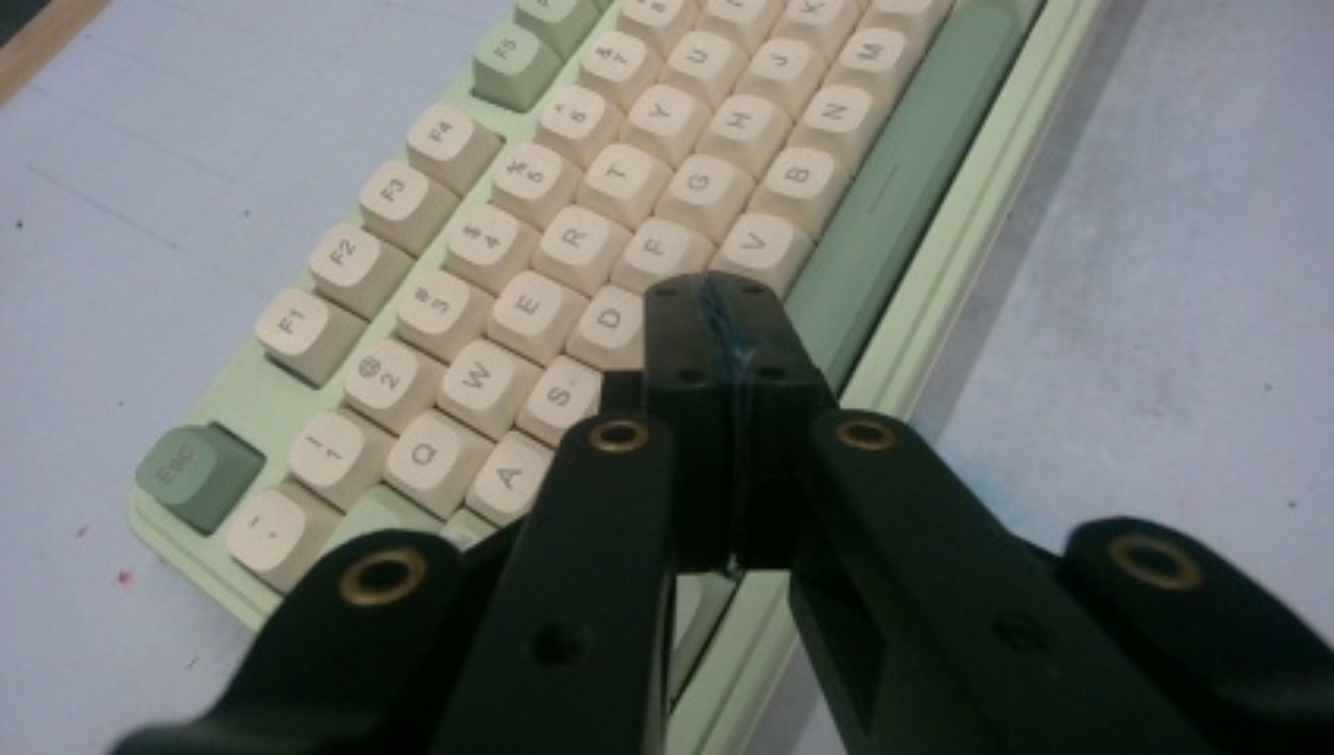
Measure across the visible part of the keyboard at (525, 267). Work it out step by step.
Physical span ≈ 20.6 cm
Edge pixels: (226, 365), (1061, 93)
Span in pixels = sqrt((1061 - 226)^2 + (365 - 93)^2) = 878 px
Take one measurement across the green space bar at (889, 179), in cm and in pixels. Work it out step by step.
Physical span ≈ 1.8 cm
Edge pixels: (862, 165), (937, 205)
Span in pixels = sqrt((937 - 862)^2 + (205 - 165)^2) = 85 px
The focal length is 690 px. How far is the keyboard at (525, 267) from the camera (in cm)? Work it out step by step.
Distance from the camera = focal length * physical span / span in pixels = 690 * 20.6 / 878 = 16.2 cm
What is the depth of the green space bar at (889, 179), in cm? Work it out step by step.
Distance from the camera = focal length * physical span / span in pixels = 690 * 1.8 / 85 = 14.6 cm
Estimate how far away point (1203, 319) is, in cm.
14.4
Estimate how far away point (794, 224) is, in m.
0.146
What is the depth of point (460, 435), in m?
0.138
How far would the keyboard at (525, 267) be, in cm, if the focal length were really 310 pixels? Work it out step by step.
Distance from the camera = focal length * physical span / span in pixels = 310 * 20.6 / 878 = 7.3 cm
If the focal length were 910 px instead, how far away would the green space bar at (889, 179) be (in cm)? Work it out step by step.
Distance from the camera = focal length * physical span / span in pixels = 910 * 1.8 / 85 = 19.3 cm
